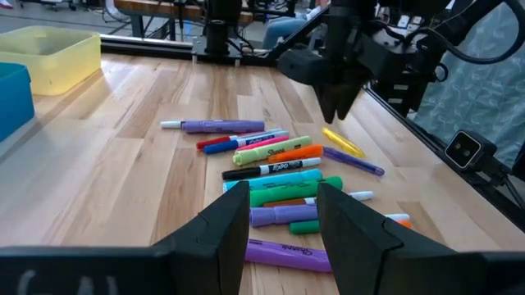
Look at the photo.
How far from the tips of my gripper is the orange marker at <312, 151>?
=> 28.0 centimeters
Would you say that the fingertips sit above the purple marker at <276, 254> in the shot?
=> yes
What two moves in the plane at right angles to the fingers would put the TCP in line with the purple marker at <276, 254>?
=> left by 0.0 centimeters; down by 10.7 centimeters
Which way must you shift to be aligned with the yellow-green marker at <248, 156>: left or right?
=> left
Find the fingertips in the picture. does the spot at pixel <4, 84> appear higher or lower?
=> higher
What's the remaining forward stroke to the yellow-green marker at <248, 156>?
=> 22.9 centimeters
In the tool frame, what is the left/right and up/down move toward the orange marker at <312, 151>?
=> right by 5.9 centimeters; down by 7.6 centimeters
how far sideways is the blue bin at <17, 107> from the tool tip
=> left by 33.7 centimeters
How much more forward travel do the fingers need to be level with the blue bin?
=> 24.8 centimeters
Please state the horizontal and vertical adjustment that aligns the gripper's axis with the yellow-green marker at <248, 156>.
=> left by 3.1 centimeters; down by 7.1 centimeters
